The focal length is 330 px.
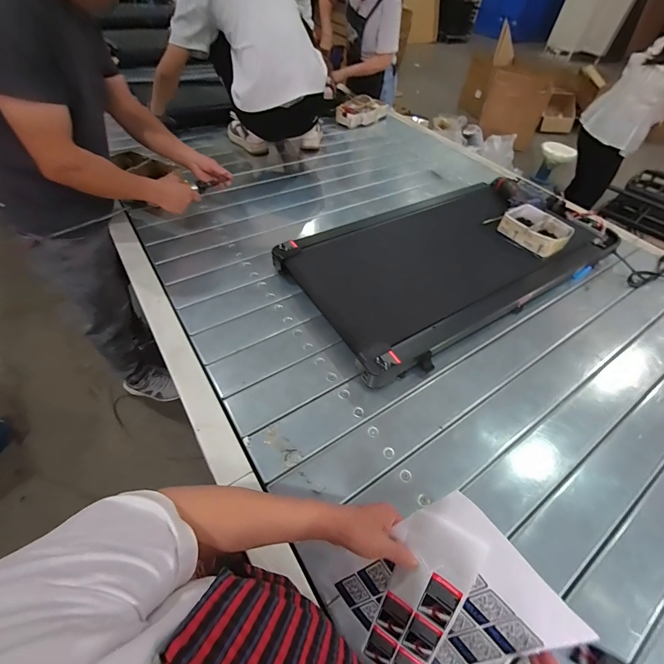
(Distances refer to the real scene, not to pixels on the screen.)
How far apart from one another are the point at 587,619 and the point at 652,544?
0.663 ft

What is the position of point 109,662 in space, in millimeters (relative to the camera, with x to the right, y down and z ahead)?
(-106, 158, 156)

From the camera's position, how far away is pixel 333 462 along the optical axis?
0.621 meters

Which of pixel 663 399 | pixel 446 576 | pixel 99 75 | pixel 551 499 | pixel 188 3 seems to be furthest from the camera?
pixel 188 3

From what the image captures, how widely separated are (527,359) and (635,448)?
0.893 ft

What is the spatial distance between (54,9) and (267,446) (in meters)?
1.029

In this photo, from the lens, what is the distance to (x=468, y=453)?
2.163 ft

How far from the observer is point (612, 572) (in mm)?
546

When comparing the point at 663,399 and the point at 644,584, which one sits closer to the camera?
the point at 644,584

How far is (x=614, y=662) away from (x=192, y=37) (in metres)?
1.846

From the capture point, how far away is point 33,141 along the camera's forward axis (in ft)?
2.326

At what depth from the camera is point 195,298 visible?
88.3 cm

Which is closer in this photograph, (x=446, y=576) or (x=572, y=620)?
(x=572, y=620)

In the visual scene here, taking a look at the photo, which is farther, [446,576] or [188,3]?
[188,3]

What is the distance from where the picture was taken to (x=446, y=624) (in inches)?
14.95

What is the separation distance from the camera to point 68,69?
2.521 ft

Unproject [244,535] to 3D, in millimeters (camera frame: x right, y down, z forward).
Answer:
(-92, 213, 344)

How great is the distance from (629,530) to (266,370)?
0.770 m

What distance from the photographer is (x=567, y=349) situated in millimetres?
884

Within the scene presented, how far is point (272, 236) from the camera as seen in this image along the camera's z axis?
1145mm

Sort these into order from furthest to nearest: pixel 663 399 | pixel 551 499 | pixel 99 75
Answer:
pixel 99 75 > pixel 663 399 > pixel 551 499

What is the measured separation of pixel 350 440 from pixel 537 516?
36.3cm

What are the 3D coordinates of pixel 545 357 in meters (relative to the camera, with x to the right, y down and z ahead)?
(0.556, 0.067, 0.853)
